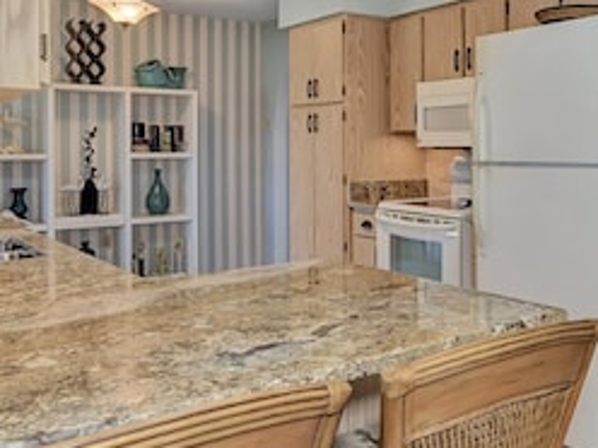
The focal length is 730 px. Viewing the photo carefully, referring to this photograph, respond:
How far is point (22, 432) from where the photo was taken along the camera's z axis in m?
0.99

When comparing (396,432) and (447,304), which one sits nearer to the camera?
(396,432)

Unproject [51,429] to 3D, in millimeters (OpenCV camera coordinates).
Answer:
(-274, 237, 993)

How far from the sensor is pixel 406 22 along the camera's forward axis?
425cm

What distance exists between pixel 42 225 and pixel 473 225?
343 cm

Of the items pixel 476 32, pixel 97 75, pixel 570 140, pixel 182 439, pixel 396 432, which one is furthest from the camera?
pixel 97 75

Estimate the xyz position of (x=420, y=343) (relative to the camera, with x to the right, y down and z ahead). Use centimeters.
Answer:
(21, 20, 126)

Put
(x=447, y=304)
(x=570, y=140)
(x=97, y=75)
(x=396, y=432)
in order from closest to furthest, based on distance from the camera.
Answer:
(x=396, y=432) < (x=447, y=304) < (x=570, y=140) < (x=97, y=75)

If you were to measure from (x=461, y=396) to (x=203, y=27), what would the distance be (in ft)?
18.8

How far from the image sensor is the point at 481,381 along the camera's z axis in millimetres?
1039

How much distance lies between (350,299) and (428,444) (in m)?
0.60

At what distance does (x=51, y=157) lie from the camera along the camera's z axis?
5.39 m

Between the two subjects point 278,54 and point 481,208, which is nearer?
point 481,208

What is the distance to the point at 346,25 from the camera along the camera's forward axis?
4308mm

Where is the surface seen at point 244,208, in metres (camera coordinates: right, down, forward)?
(-0.41, -0.15, 6.62)

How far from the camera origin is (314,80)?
461 centimetres

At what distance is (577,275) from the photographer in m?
2.59

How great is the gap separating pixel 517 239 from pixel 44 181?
3744mm

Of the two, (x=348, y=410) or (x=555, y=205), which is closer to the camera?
(x=348, y=410)

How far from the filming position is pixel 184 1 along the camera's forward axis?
224 inches

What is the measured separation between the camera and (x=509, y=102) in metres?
2.83

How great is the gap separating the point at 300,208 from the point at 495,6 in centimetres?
194

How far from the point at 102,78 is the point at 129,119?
0.46 metres
